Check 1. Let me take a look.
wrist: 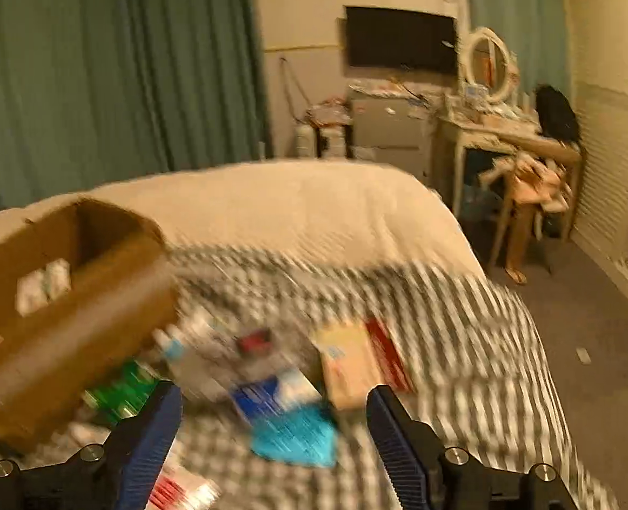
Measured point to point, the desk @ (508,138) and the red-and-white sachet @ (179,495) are 67.4 inches apart.
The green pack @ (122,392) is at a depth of 10.6 inches.
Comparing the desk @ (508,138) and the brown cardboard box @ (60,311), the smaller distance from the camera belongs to the brown cardboard box.
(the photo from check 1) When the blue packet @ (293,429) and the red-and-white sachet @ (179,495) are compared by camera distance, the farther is the blue packet.
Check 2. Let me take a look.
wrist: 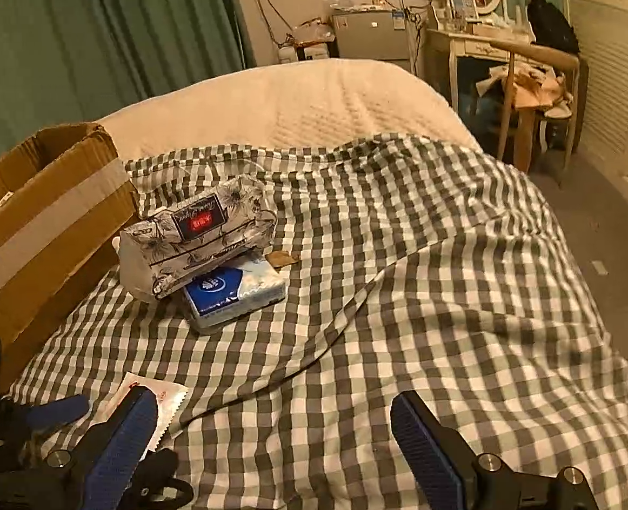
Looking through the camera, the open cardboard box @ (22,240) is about 8.1 inches away.
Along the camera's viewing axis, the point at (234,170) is 15.2 inches out.
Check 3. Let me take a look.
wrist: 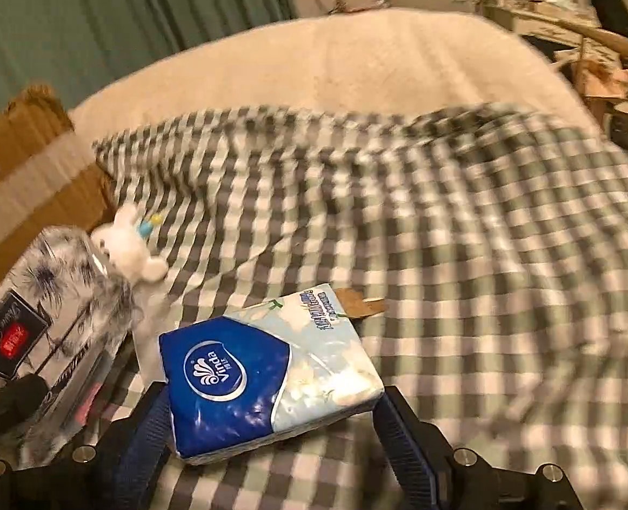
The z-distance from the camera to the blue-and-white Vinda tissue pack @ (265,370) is 4.0 inches.
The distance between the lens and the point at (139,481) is 2.5 inches.
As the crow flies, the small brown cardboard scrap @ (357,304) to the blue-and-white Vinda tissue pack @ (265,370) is 2.9 inches.
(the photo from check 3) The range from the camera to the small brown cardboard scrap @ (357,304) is 6.4 inches.
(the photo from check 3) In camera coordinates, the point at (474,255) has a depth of 6.3 inches.
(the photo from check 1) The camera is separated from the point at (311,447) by 10.0 inches.
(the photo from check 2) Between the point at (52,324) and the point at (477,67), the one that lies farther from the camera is the point at (477,67).
